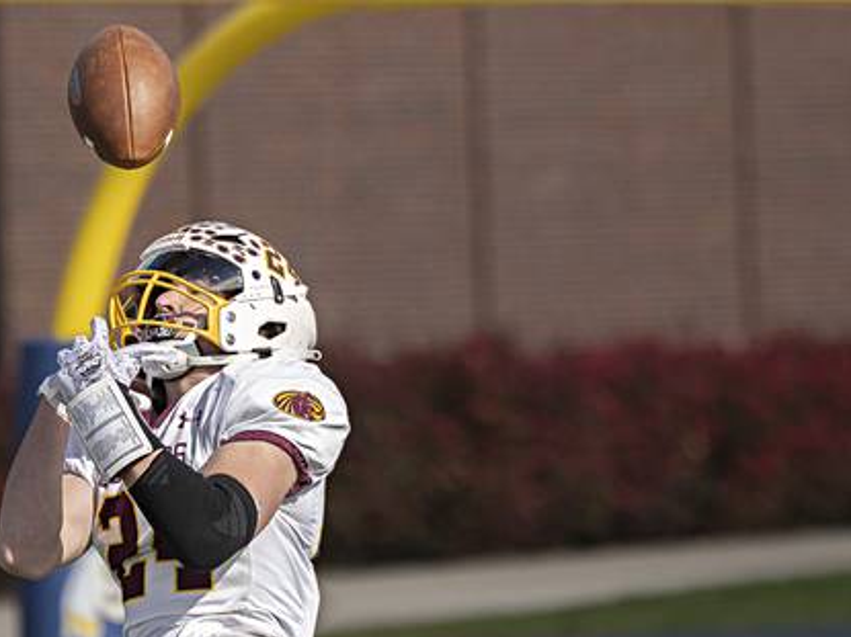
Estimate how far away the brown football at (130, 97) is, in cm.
1393.7
